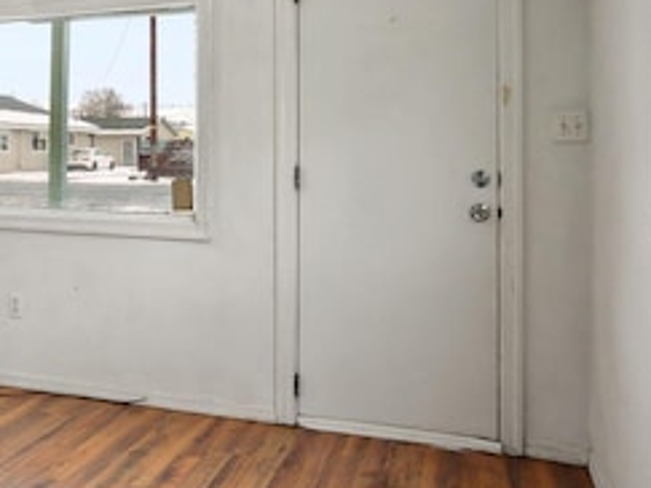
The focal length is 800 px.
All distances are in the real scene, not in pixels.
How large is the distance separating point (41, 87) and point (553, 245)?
255 centimetres

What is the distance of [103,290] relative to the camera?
393 centimetres

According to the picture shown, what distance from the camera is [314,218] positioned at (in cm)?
367

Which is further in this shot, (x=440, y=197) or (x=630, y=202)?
(x=440, y=197)

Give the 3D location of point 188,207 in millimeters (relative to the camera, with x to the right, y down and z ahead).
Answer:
(-680, -179, 3899)

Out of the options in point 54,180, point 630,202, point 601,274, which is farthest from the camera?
point 54,180

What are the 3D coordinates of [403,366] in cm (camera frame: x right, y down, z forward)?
(30, 51, 367)

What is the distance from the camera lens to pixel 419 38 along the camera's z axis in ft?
11.5

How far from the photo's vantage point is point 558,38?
343 centimetres

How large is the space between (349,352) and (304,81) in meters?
1.22

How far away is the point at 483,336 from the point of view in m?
3.61

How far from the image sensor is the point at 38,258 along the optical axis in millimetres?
3999

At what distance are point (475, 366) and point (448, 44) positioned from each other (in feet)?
4.42

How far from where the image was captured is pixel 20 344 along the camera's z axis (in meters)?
4.06

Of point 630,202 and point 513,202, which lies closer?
point 630,202

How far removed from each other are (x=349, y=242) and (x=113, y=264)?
1.17 m

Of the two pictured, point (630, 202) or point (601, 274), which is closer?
point (630, 202)

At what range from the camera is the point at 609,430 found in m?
3.00

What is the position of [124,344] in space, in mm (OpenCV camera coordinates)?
(-1004, 497, 3932)

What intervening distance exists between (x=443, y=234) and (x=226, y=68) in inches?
47.6

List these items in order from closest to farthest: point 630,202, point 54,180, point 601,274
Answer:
point 630,202 → point 601,274 → point 54,180

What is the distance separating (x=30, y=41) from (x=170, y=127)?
3.08 ft

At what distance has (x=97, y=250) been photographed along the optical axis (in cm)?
392
